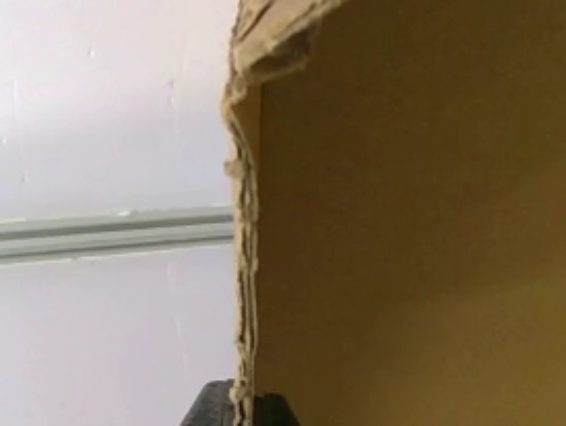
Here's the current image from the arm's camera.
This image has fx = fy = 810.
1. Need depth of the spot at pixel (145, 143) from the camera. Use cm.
Approx. 72.3 centimetres
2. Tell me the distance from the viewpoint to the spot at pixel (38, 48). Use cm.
Approx. 59.2 centimetres
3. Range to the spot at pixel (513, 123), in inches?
Approx. 7.5 inches
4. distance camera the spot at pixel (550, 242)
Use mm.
Approx. 195 millimetres
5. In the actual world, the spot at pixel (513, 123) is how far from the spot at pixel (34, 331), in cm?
Approx. 64.6 centimetres
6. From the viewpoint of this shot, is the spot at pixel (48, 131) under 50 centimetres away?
No
